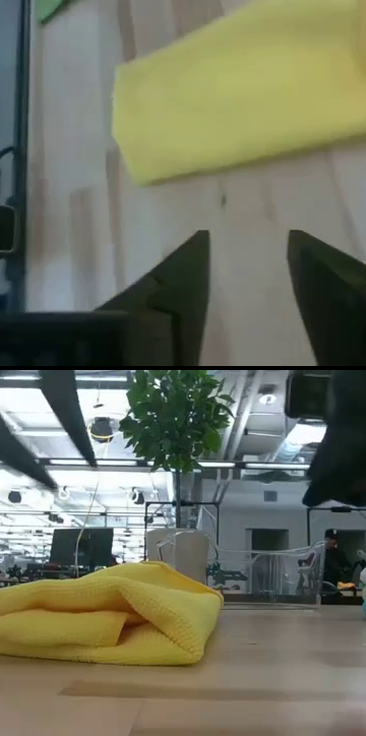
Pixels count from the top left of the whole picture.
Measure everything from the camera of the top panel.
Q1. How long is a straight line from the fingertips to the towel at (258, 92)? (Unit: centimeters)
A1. 15.7

